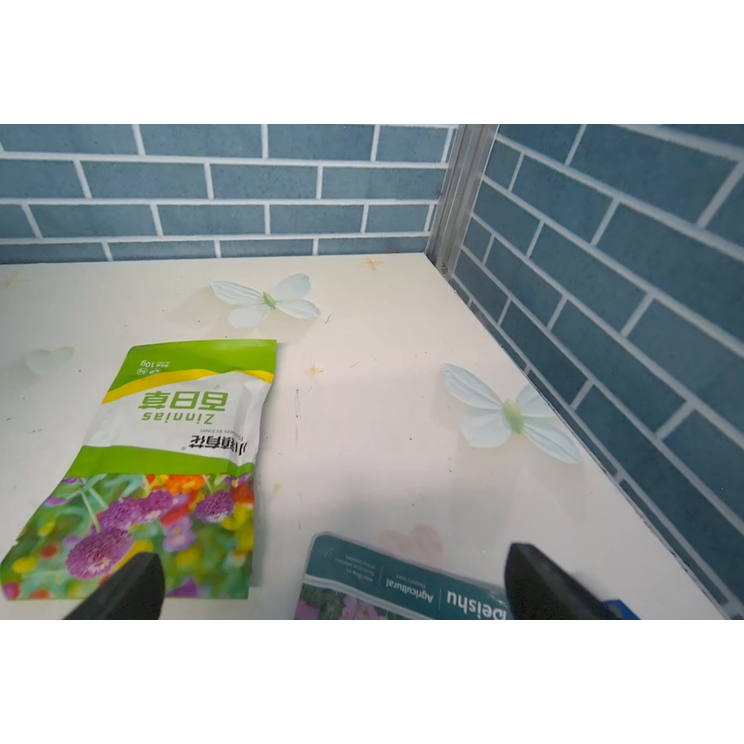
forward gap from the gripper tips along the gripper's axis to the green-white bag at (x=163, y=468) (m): 0.100
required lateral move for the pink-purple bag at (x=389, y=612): right
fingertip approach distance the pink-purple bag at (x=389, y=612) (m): 0.041
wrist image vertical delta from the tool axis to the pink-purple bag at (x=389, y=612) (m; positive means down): 0.093
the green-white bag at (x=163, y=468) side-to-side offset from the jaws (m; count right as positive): -0.097
